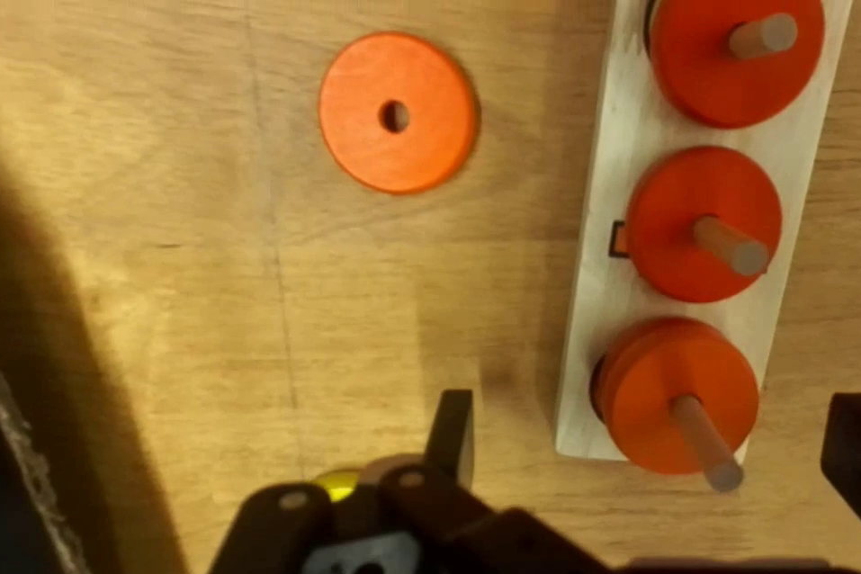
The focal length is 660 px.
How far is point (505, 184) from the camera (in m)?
0.175
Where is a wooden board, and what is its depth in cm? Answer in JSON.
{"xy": [589, 440], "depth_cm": 18.6}
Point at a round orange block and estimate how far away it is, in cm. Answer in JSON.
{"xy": [660, 405], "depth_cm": 16.1}
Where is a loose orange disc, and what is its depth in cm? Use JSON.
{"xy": [398, 113], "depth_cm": 16.5}
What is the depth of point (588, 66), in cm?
16.6
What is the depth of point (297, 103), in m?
0.168
